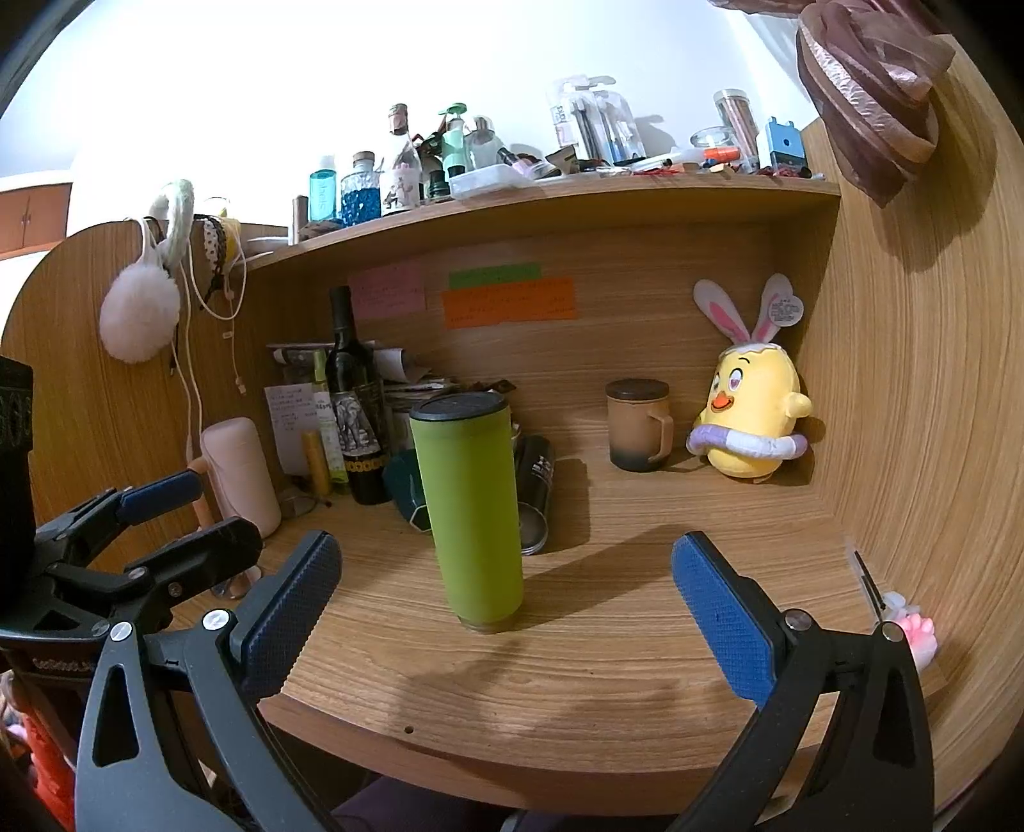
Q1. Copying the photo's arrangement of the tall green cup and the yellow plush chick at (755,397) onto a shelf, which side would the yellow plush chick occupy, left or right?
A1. Right.

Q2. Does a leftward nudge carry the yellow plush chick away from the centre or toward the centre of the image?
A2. Toward the centre.

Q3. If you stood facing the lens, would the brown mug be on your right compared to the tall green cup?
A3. No.

